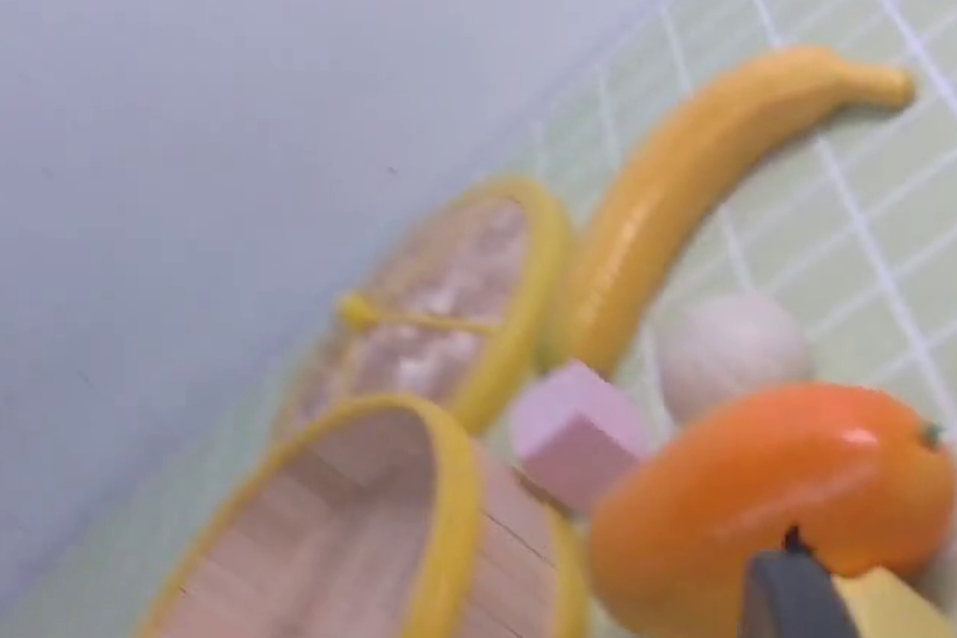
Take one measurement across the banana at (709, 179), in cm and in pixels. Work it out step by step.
Physical size ≈ 15.5 cm
Edge pixels: (546, 329), (843, 58)
Apparent size = √((843 - 546)² + (329 - 58)²) = 402 px
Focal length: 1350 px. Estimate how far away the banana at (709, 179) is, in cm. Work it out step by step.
Distance from the camera = focal length × physical size / apparent size = 1350 × 15.5 / 402 = 52.1 cm
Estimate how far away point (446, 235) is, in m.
0.697
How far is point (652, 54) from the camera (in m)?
0.715
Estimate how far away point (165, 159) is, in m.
0.813
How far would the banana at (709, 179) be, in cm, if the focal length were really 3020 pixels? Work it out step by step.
Distance from the camera = focal length × physical size / apparent size = 3020 × 15.5 / 402 = 116.4 cm
